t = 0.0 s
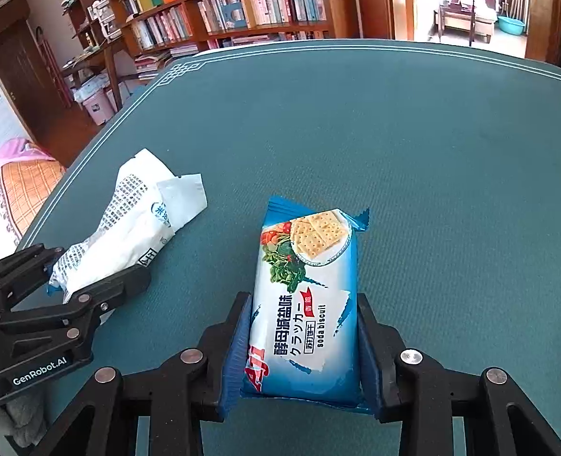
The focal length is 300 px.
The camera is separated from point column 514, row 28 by 1964 mm.
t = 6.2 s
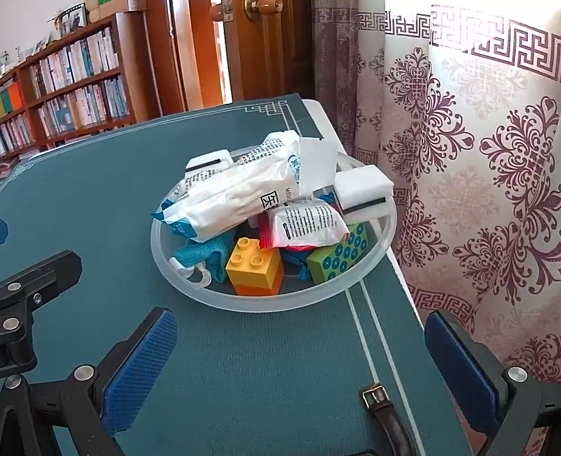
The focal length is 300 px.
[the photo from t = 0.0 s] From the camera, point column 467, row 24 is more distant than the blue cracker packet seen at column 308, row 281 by 1753 mm.
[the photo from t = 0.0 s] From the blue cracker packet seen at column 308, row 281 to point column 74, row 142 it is 3188 mm.
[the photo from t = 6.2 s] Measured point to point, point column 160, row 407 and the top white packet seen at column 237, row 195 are 163 mm apart.
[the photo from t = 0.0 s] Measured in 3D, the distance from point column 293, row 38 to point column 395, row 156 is 1183 mm.
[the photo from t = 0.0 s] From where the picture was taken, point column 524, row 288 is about 122 mm away.
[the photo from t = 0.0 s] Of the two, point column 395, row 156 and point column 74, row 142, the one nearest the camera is point column 395, row 156.
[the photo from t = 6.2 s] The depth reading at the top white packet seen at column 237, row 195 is 203 mm.
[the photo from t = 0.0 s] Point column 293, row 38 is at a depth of 1097 mm.
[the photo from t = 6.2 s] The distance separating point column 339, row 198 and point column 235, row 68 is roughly 526 mm.
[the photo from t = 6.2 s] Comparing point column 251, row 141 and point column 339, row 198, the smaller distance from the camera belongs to point column 339, row 198.
